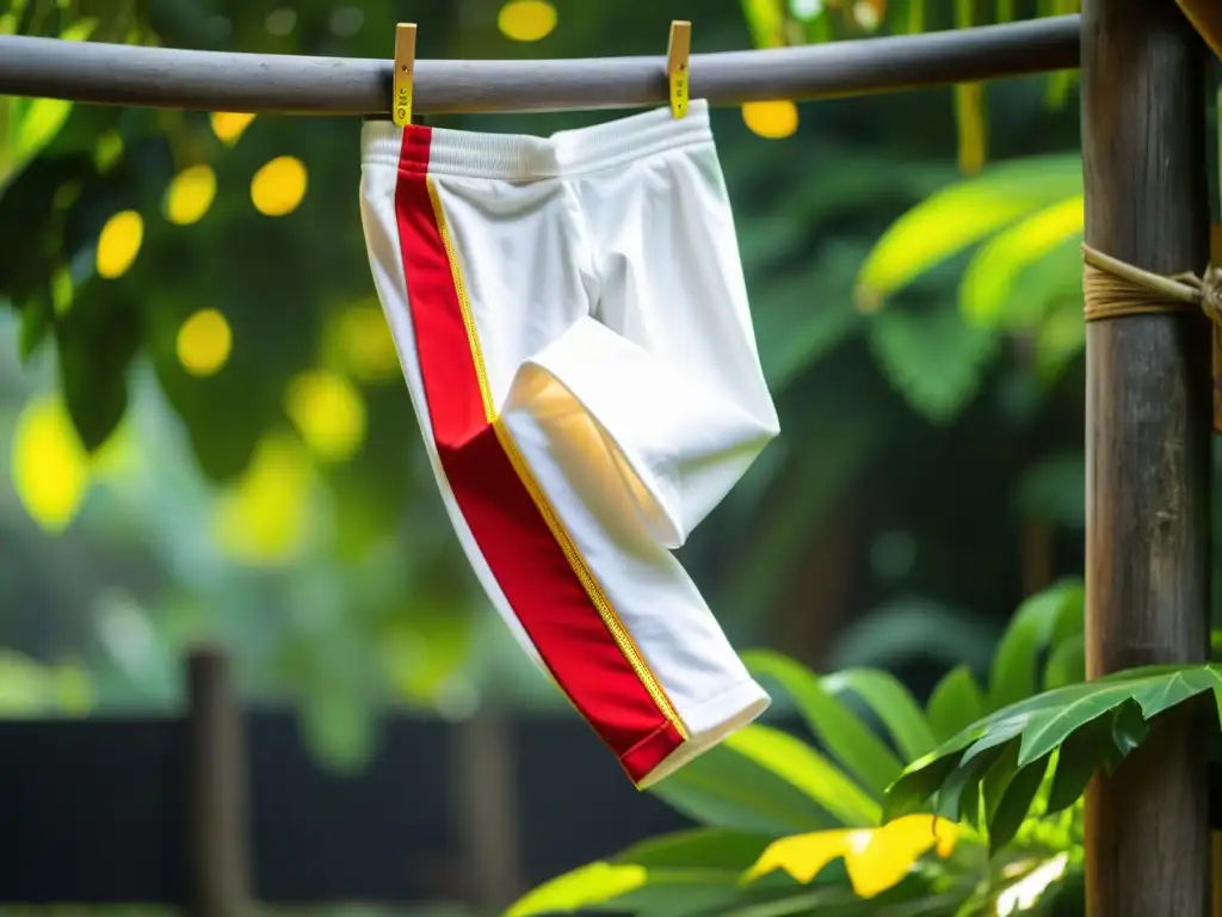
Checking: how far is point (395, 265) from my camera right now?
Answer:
1.36 metres
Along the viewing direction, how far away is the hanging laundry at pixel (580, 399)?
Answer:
1.29 metres
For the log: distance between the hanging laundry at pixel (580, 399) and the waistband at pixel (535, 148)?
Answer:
0.20 metres
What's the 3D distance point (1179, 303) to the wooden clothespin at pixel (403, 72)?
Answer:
0.54 metres
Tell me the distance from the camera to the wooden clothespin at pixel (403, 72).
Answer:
1.35 metres
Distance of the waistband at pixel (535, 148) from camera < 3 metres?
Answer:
yes
